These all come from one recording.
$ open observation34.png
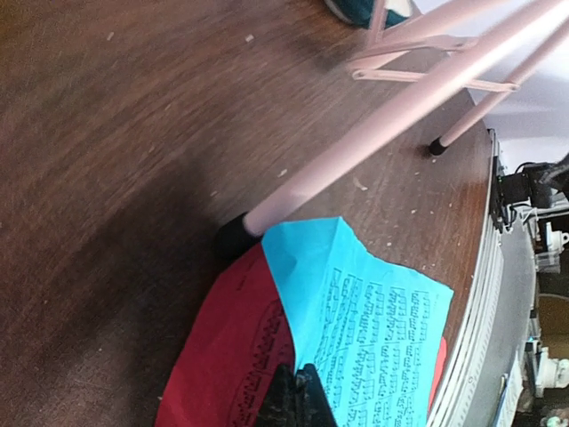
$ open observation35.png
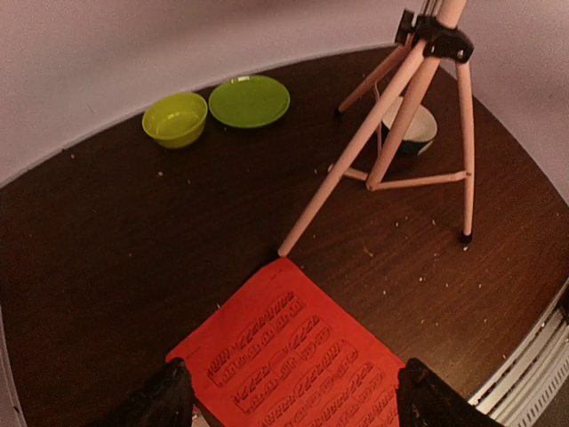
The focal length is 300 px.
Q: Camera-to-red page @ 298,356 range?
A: 34.2 centimetres
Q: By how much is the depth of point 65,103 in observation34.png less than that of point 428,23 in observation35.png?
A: 7.7 centimetres
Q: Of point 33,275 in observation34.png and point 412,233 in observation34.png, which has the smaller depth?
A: point 33,275 in observation34.png
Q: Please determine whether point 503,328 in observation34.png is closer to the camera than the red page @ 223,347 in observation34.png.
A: no
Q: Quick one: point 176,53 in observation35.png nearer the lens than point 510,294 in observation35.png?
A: no
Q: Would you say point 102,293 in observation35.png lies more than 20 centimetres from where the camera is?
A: yes
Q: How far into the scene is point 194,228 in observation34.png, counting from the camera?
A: 16.0 centimetres
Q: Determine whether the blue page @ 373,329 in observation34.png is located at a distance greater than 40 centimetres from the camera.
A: no
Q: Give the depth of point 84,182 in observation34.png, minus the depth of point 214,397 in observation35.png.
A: -18.5 centimetres
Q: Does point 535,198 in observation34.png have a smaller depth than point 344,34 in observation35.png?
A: yes
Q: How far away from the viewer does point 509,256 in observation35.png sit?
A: 42.3 centimetres
